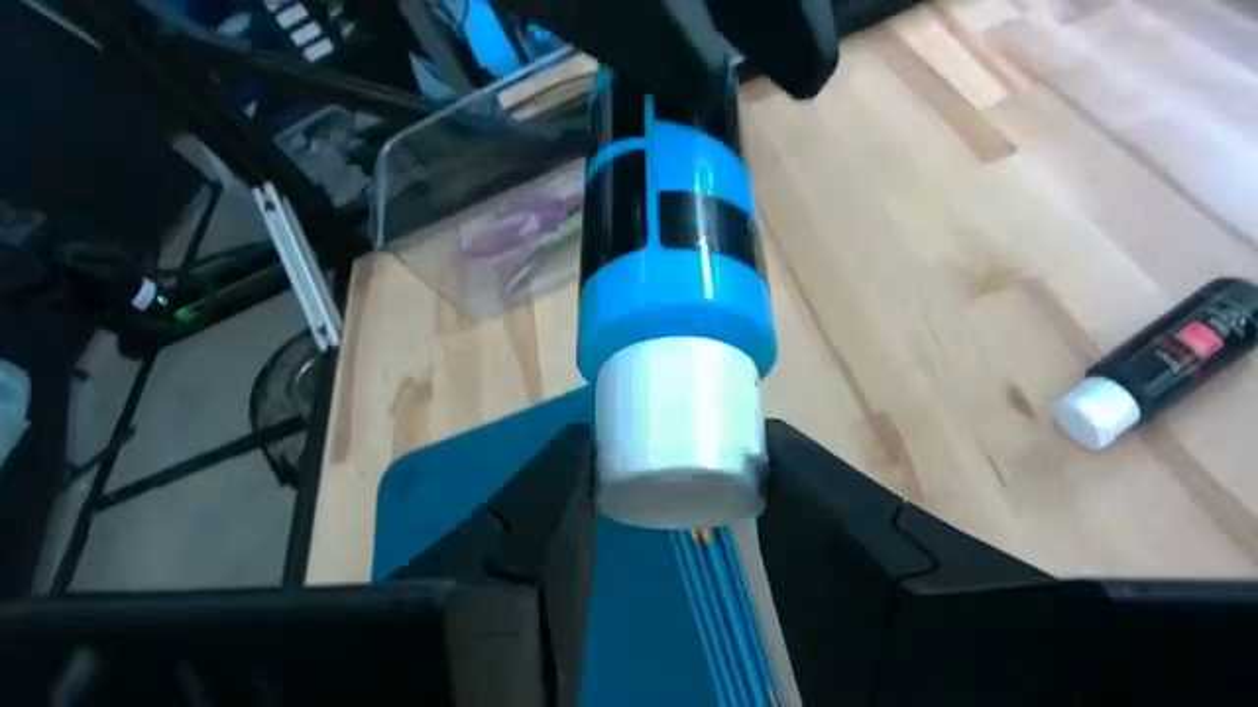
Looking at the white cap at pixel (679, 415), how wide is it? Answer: 2.4 cm
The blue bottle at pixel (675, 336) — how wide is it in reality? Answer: 3.0 cm
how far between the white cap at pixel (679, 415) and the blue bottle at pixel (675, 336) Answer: 1.3 cm
